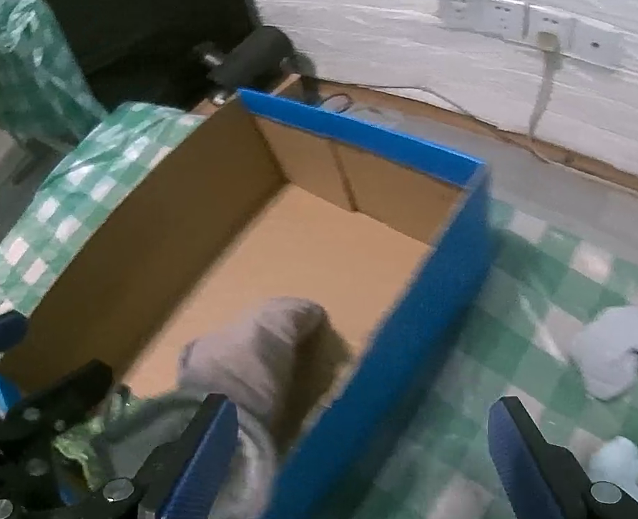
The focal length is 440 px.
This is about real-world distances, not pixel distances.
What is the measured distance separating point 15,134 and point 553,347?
92.5 centimetres

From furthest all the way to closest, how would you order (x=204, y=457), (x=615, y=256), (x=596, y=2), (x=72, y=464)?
(x=596, y=2) → (x=615, y=256) → (x=72, y=464) → (x=204, y=457)

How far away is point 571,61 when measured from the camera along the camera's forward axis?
2.102 ft

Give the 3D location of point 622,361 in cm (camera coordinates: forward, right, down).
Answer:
(22.2, 18.8, 6.1)

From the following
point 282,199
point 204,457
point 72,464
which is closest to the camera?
point 204,457

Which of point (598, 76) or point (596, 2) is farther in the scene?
point (598, 76)

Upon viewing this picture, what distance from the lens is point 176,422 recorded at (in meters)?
0.15

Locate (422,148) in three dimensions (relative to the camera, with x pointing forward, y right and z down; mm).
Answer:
(250, 60, -66)

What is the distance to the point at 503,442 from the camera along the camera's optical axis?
0.10 m

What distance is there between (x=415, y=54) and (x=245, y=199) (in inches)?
25.60

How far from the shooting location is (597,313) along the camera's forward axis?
0.906 ft

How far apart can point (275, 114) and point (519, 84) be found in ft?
2.08

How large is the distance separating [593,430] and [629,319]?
0.08 metres

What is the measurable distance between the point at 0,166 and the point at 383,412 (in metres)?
1.89

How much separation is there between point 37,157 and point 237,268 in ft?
4.62

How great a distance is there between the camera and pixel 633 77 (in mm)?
574

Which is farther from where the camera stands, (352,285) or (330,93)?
(330,93)

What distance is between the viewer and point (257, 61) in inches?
36.48

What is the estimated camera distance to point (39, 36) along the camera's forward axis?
46.8cm

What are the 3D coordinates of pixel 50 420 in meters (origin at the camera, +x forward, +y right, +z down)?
(0.127, -0.096, 0.053)

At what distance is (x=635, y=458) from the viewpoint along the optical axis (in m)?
0.21

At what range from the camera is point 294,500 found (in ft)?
0.66

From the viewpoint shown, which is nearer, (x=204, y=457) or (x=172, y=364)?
(x=204, y=457)
